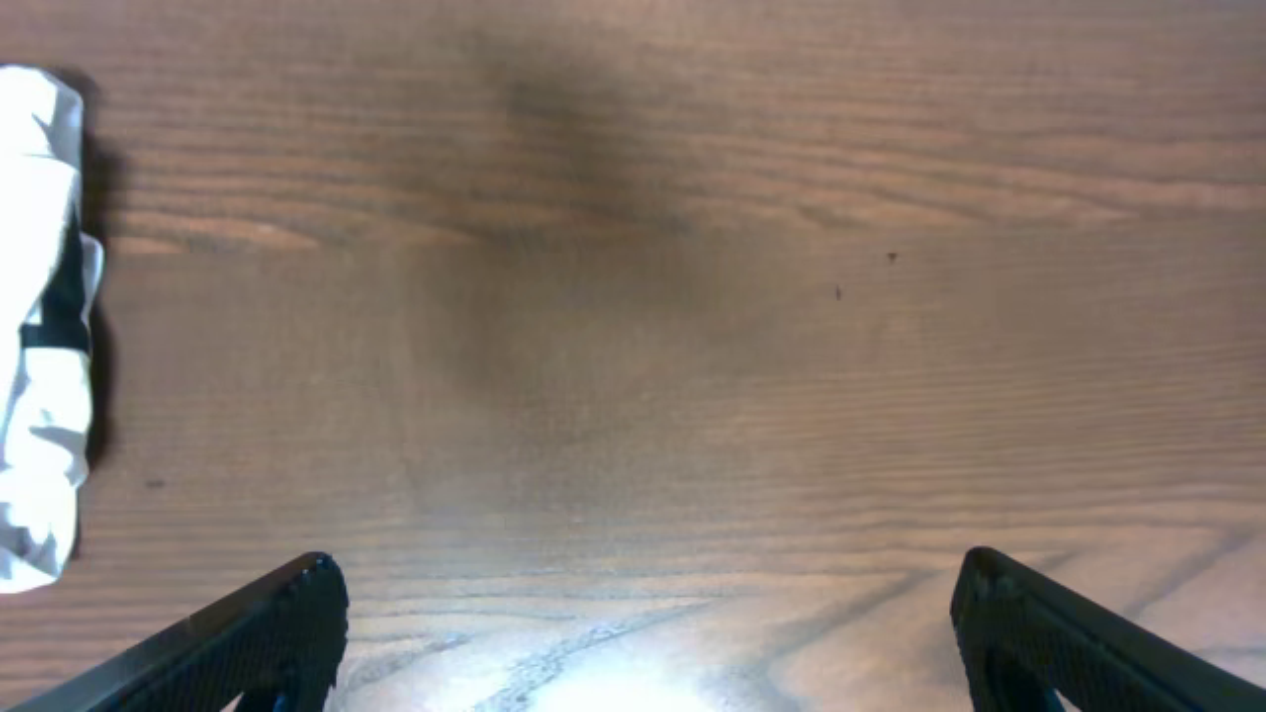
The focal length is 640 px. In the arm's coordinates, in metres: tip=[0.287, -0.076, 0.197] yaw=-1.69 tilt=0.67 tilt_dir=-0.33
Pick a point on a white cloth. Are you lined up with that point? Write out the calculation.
White cloth: pixel (50, 256)
Where the gripper would land if it went straight down: (561, 514)
Offset right in the image ≈ -0.206 m
Offset up in the image ≈ 0.100 m
Image right, in the arm's axes = (cos(yaw), sin(yaw)) = (cos(-1.69), sin(-1.69)) = (-0.119, -0.993)
Image up, in the arm's axes = (-sin(yaw), cos(yaw)) = (0.993, -0.119)
Move = offset right × image right + offset up × image up = -0.206 × (-0.119, -0.993) + 0.100 × (0.993, -0.119) = (0.124, 0.193) m
Goal = tip + move = (0.287, -0.076) + (0.124, 0.193) = (0.411, 0.117) m
Distance to move = √(0.124² + 0.193²) = 0.229 m
Lined up (within 0.02 m)? 0.229 ≥ 0.02, so no
